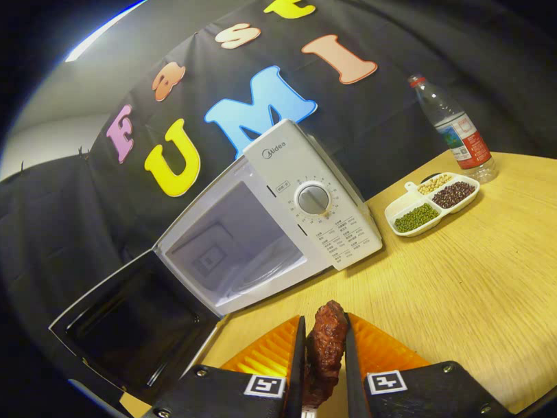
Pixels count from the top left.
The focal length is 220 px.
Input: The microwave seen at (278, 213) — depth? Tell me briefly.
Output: The camera is 30.7 centimeters from the microwave seen at (278, 213).
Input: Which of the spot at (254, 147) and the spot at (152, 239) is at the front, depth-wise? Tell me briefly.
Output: The spot at (254, 147), by the look of it.
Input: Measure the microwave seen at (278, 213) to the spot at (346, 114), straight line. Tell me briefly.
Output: roughly 53.8 centimeters
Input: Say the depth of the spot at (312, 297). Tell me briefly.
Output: It's 31.3 centimeters away.
